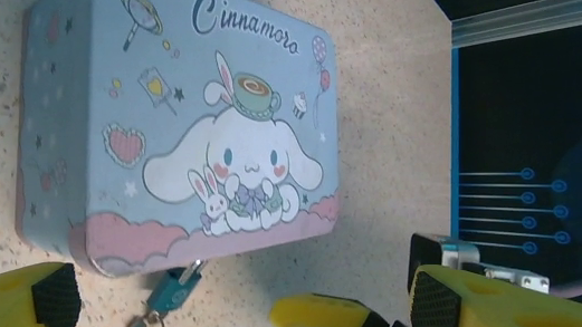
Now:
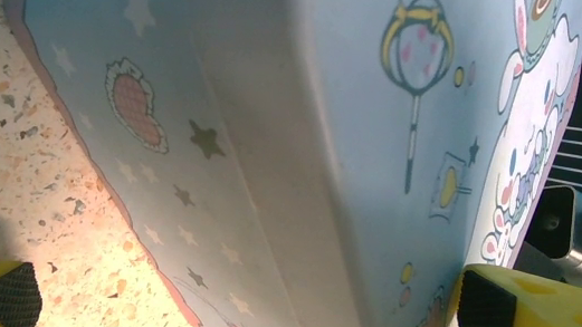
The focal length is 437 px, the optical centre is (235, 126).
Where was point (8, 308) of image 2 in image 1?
on the gripper
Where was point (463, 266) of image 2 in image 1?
on the gripper
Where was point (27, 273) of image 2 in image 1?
on the gripper
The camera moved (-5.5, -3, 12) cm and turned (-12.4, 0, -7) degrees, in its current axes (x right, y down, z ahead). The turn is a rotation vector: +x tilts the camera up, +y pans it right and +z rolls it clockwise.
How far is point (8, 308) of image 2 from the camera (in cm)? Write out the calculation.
Match in image 1: it moves with the camera, so can't triangulate
Estimated depth ≈ 8.4 cm
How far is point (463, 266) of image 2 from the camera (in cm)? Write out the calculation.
Match in image 1: it moves with the camera, so can't triangulate
Estimated depth ≈ 8.8 cm
